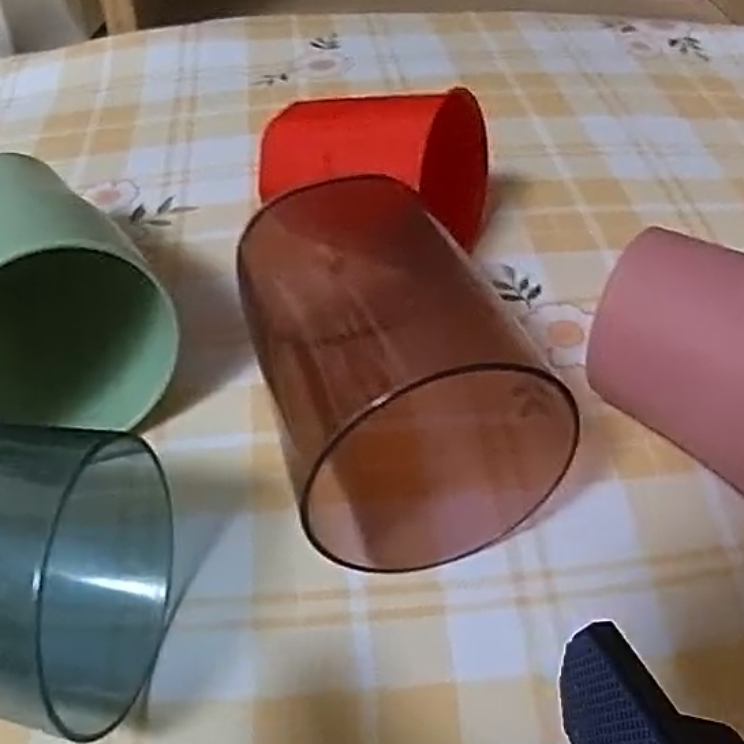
### Suppose the green cup seen at x=52, y=324 gets towed away from the brown cup seen at x=423, y=422. Which side of the green cup seen at x=52, y=324 is at the back, left or right?
right

### If the box drawn around the brown cup seen at x=423, y=422 is expanded until it covers the green cup seen at x=52, y=324 too, which vertical edge of the box stays where it was, the right or left one?
right

